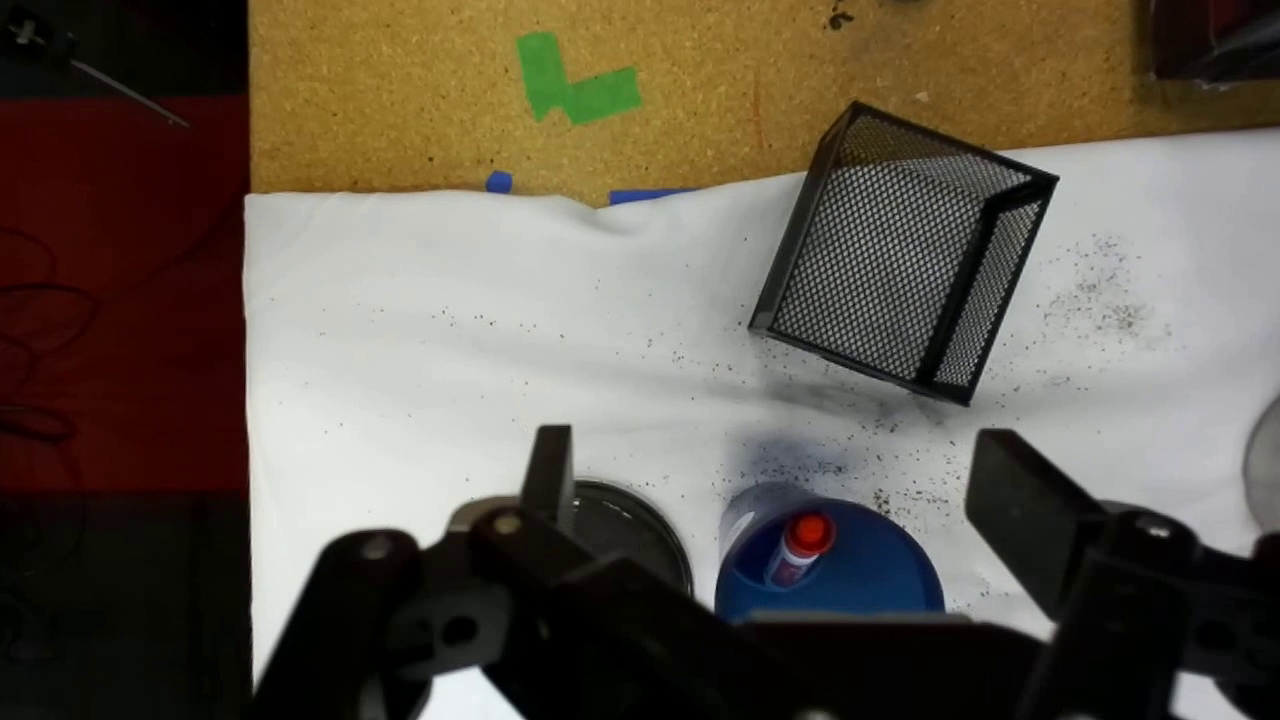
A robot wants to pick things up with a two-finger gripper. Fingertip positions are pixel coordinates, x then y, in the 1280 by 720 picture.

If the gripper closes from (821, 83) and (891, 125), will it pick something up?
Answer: No

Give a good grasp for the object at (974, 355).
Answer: [[777, 209], [828, 227]]

